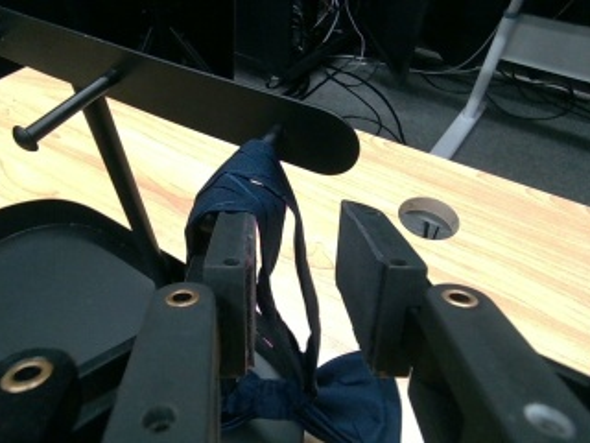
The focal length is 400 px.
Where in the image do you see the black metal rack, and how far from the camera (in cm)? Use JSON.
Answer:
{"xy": [152, 87], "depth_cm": 13.6}

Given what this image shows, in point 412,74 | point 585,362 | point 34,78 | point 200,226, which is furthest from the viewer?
point 412,74

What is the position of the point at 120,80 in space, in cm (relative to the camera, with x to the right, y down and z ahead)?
(-6.3, -5.1, 14.1)

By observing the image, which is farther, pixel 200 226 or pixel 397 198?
pixel 397 198

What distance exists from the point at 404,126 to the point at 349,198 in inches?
48.72

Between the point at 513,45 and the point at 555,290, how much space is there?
1.277m

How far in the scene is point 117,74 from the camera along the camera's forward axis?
0.138 meters

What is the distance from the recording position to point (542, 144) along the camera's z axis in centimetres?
144.7

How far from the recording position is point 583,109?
1.594 meters

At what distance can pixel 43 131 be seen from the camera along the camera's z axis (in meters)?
0.119

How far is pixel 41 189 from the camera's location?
0.358 m

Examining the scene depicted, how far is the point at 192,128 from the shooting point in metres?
0.140

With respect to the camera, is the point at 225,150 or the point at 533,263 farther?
the point at 225,150

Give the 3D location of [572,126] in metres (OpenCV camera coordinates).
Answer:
(1.000, -0.344, 1.522)

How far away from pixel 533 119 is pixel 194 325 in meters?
1.786

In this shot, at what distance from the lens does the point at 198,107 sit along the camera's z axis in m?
0.132

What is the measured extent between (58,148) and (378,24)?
1.465 metres

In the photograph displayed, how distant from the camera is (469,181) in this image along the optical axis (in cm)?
37.8
